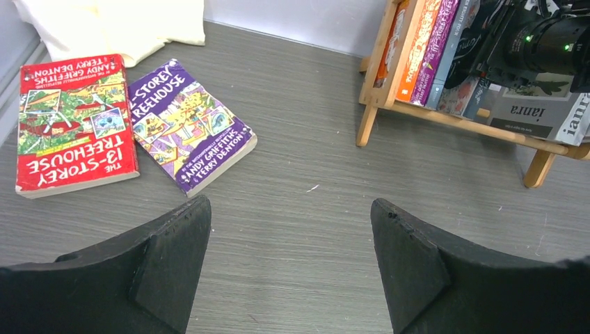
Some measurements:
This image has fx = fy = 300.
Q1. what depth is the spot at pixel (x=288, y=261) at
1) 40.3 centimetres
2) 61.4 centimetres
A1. 1) 40.3 centimetres

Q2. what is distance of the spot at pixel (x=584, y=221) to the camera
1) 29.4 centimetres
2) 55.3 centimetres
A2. 2) 55.3 centimetres

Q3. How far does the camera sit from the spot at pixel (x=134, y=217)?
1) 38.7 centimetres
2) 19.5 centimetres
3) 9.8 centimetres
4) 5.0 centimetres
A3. 1) 38.7 centimetres

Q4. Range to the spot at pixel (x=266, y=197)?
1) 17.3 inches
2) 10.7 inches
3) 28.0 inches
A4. 1) 17.3 inches

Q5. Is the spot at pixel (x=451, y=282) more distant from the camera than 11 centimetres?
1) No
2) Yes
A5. 1) No

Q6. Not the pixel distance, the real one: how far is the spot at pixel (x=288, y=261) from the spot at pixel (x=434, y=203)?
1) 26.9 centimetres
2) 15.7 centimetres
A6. 1) 26.9 centimetres

